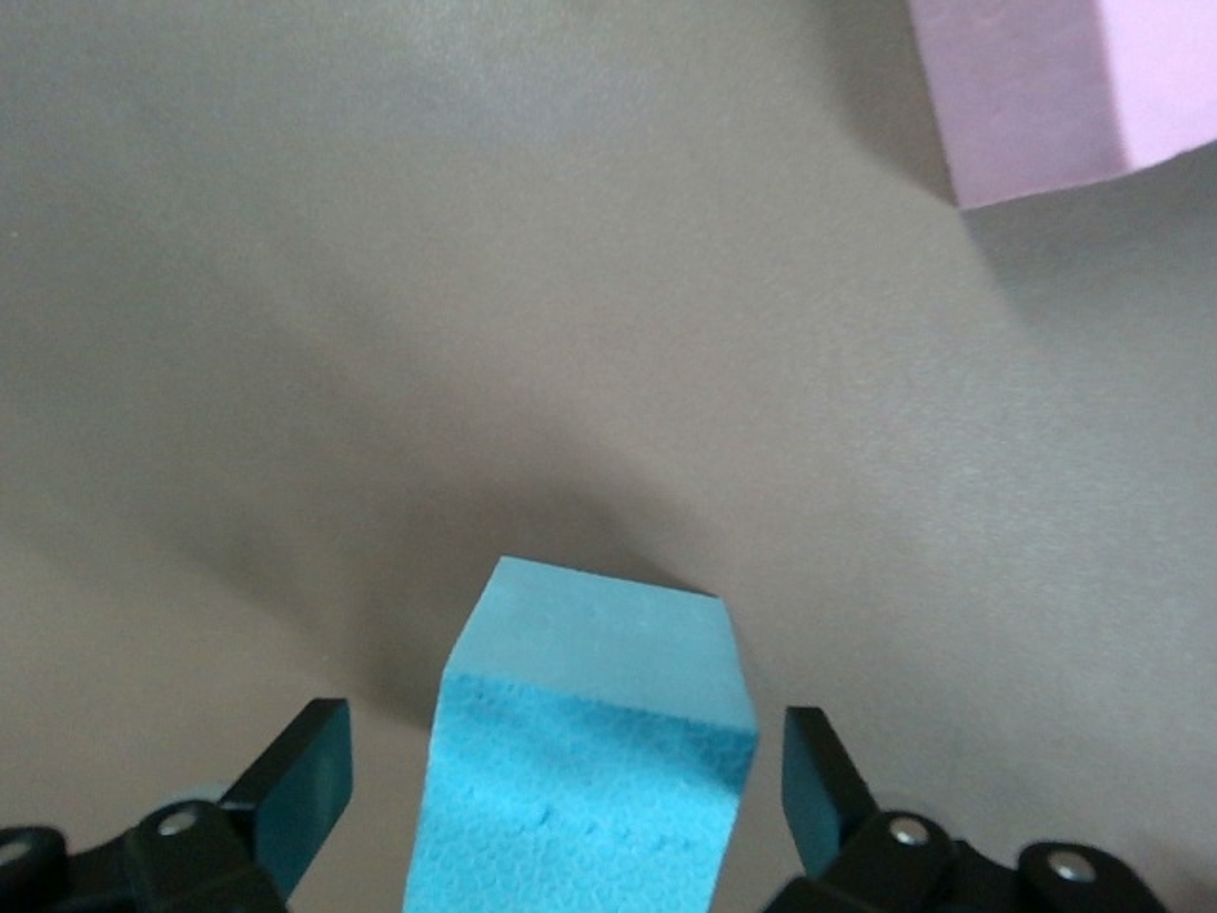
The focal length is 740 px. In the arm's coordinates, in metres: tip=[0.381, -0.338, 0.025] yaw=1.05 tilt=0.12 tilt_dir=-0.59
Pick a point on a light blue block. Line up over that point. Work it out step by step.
Light blue block: at (594, 737)
Spot straight below the gripper: (568, 743)
Error right in the image ≈ 0.007 m
Error up in the image ≈ 0.019 m
Image right, in the arm's axes = (cos(yaw), sin(yaw)) = (cos(1.05), sin(1.05)) = (0.498, 0.867)
Image up, in the arm's axes = (-sin(yaw), cos(yaw)) = (-0.867, 0.498)
Move = error right × image right + error up × image up = 0.007 × (0.498, 0.867) + 0.019 × (-0.867, 0.498) = (-0.013, 0.016) m
Target = tip + move = (0.381, -0.338) + (-0.013, 0.016) = (0.368, -0.322) m
Distance to move = √((-0.013)² + 0.016²) = 0.021 m
Lined up to begin with (within 0.02 m)? 0.021 ≥ 0.02, so no
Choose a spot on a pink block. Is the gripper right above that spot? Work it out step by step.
Pink block: at (1058, 94)
Spot straight below the gripper: (568, 743)
Error right in the image ≈ 0.086 m
Error up in the image ≈ 0.129 m
Image right, in the arm's axes = (cos(yaw), sin(yaw)) = (cos(1.05), sin(1.05)) = (0.498, 0.867)
Image up, in the arm's axes = (-sin(yaw), cos(yaw)) = (-0.867, 0.498)
Move = error right × image right + error up × image up = 0.086 × (0.498, 0.867) + 0.129 × (-0.867, 0.498) = (-0.069, 0.139) m
Target = tip + move = (0.381, -0.338) + (-0.069, 0.139) = (0.312, -0.199) m
Distance to move = √((-0.069)² + 0.139²) = 0.155 m
Lined up (within 0.02 m)? 0.155 ≥ 0.02, so no
